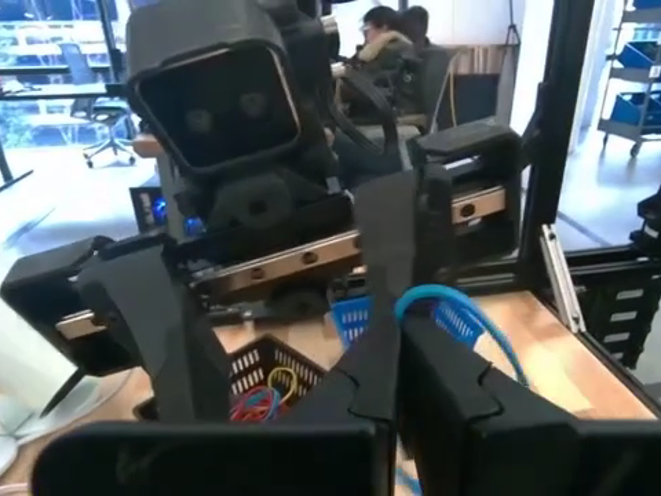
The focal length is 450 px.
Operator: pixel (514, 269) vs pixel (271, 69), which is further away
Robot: pixel (514, 269)
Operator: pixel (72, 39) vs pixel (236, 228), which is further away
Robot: pixel (72, 39)
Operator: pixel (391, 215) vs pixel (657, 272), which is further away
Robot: pixel (657, 272)
